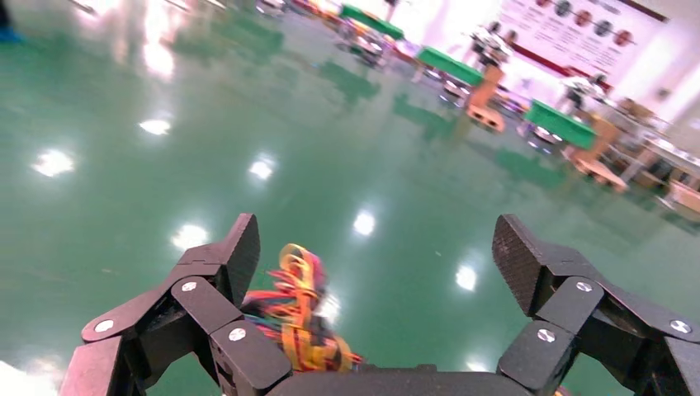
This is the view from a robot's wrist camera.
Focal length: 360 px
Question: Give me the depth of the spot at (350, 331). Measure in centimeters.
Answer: 150.8 cm

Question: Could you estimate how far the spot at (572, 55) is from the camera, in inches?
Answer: 210.5 in

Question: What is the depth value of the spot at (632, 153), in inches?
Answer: 197.8 in

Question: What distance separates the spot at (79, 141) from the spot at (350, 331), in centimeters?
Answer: 155.5 cm

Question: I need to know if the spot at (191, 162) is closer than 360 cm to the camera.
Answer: yes

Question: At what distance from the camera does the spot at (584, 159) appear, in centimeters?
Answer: 478.2 cm

